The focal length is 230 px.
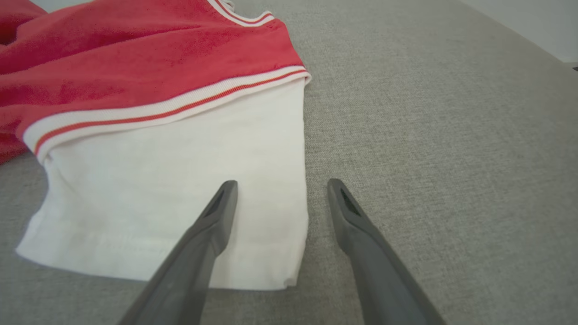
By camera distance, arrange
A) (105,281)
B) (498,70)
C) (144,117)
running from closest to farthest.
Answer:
(105,281)
(144,117)
(498,70)

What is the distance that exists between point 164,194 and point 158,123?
45mm

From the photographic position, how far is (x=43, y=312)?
0.280 feet

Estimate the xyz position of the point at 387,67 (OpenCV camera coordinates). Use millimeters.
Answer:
(73, -70, 171)

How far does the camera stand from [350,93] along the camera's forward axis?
15.2 centimetres

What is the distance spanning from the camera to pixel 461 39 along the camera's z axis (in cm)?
20.2

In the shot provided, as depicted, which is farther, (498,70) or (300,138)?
(498,70)

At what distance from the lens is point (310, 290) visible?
0.294 ft

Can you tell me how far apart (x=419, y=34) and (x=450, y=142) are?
0.438ft

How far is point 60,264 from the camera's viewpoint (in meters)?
0.09

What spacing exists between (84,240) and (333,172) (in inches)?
4.68

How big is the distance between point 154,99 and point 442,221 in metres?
0.17

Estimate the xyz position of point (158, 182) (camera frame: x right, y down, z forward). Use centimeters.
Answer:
(-6.4, 1.0, 11.1)

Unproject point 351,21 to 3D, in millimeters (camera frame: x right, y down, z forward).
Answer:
(60, -134, 224)

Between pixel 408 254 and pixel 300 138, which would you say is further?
pixel 300 138

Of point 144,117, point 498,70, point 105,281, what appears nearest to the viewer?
point 105,281

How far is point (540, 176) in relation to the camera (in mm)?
112

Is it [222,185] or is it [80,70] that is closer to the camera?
[222,185]

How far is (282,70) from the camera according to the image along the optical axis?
152 millimetres

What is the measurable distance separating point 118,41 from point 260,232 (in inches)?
5.88

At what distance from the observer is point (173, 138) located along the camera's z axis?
0.412 ft

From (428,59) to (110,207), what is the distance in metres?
0.23

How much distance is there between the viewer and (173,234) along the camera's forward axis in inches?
3.87
